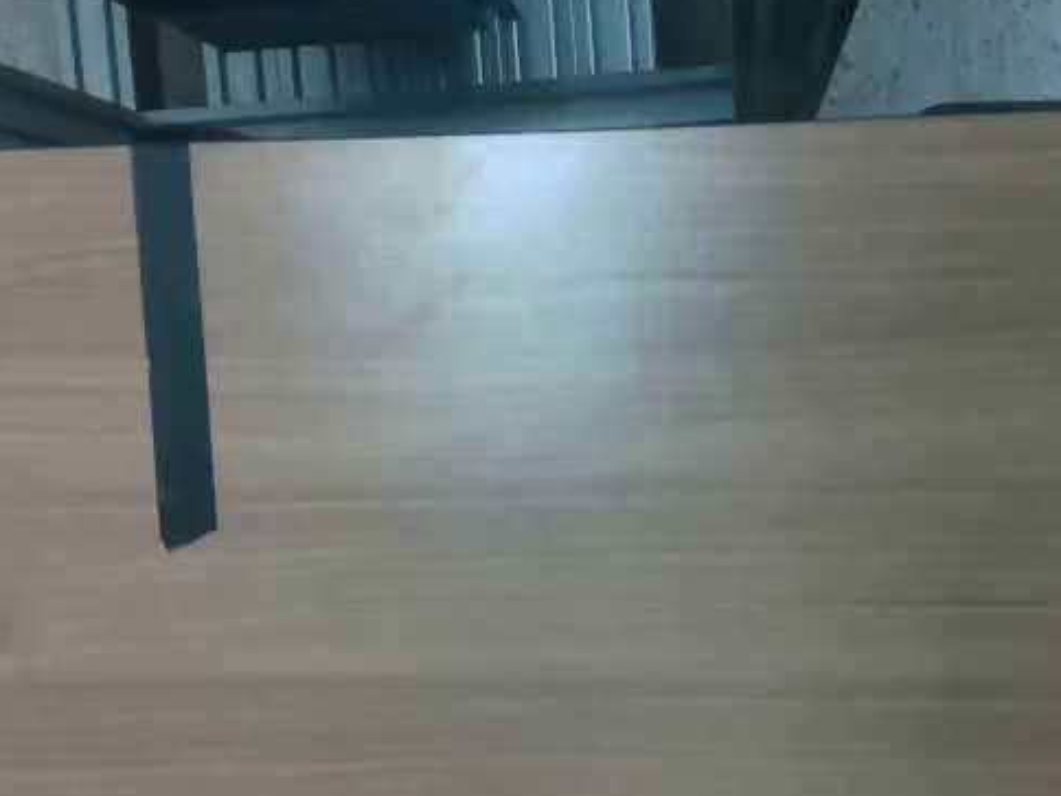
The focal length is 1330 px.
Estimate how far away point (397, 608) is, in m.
0.533
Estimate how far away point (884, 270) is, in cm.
50.2
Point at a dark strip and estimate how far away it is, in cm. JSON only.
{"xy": [161, 172], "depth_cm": 52.1}
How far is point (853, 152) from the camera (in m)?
0.498
